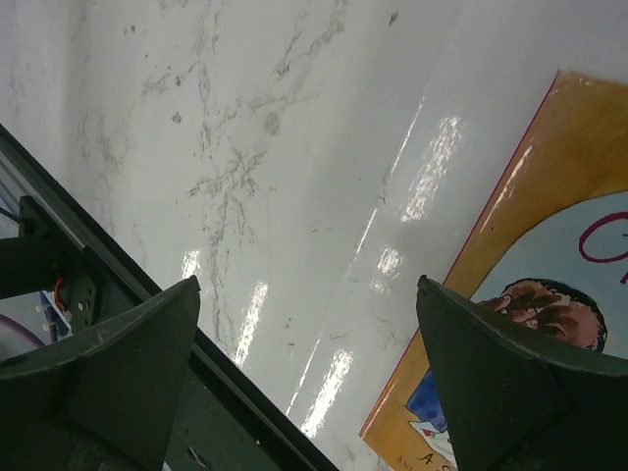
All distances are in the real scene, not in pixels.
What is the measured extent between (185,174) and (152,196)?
0.166ft

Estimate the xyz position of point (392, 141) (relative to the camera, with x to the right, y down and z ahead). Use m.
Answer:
(0.038, -0.045, 0.181)

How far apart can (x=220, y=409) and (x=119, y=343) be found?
23.6cm

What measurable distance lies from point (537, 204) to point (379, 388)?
0.122 meters

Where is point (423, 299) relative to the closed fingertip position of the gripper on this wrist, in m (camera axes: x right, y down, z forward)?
(0.043, 0.003, -0.007)

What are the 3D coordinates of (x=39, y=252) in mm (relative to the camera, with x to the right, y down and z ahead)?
(-285, 17, 397)

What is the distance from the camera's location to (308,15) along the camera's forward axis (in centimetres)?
19.9

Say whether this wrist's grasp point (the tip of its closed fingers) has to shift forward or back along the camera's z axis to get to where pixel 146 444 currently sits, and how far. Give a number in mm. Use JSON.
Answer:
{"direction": "back", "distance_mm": 47}

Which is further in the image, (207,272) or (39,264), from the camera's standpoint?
(39,264)

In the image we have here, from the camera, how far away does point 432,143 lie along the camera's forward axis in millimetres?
170

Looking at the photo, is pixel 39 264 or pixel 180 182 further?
pixel 39 264

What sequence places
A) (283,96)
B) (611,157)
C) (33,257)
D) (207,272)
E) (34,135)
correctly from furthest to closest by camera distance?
(34,135) → (33,257) → (207,272) → (283,96) → (611,157)

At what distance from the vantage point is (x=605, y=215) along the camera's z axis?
133mm

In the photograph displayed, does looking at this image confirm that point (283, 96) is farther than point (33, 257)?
No

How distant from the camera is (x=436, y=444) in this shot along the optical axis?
18.5cm

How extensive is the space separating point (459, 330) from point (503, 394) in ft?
0.083

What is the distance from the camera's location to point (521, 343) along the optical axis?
83 mm

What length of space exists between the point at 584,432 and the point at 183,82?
11.08 inches

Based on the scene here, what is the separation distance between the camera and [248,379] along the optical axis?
270mm

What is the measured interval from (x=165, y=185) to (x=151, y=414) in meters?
0.224

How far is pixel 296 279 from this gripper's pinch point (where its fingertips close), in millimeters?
81

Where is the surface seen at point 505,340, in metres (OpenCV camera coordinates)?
(0.044, 0.024, 0.086)

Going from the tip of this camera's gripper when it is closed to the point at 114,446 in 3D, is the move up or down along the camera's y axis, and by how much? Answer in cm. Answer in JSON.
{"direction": "down", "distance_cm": 2.7}

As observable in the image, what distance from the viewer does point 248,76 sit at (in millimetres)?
229

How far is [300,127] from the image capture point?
0.694 ft

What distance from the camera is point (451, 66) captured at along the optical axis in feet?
0.527

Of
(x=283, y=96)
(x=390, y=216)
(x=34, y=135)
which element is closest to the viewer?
(x=390, y=216)
